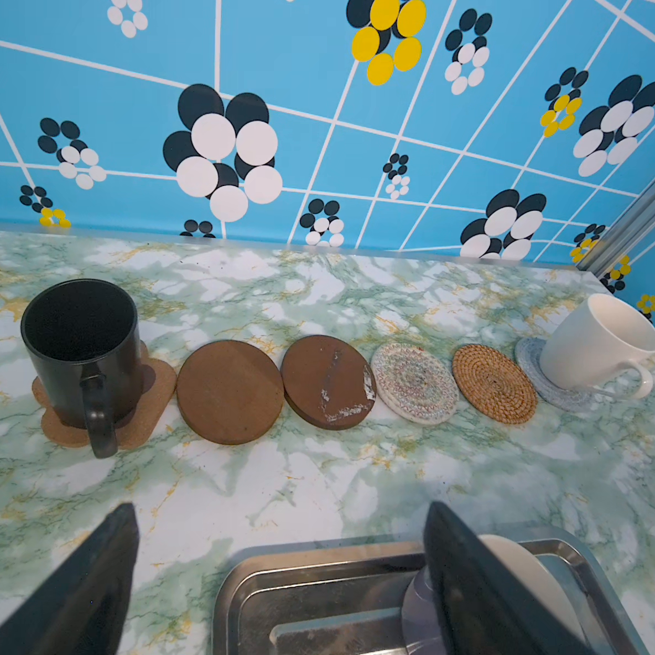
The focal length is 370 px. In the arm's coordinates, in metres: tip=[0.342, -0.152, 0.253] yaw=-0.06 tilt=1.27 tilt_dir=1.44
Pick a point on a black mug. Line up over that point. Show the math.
Black mug: pixel (81, 319)
Spot straight below the gripper: (204, 645)
Gap right in the picture ≈ -0.140 m
Gap up in the picture ≈ 0.198 m
Picture right, in the arm's axes = (cos(yaw), sin(yaw)) = (cos(-0.06), sin(-0.06)) = (0.998, -0.060)
Picture up, in the arm's axes = (-sin(yaw), cos(yaw)) = (0.060, 0.998)
Move = gap right × picture right + gap up × picture up = -0.140 × (0.998, -0.060) + 0.198 × (0.060, 0.998) = (-0.128, 0.206) m
New position = tip + move = (0.342, -0.152) + (-0.128, 0.206) = (0.214, 0.054) m
Distance to move = √((-0.128)² + 0.206²) = 0.243 m
Lined up already (within 0.02 m)? 0.243 ≥ 0.02, so no
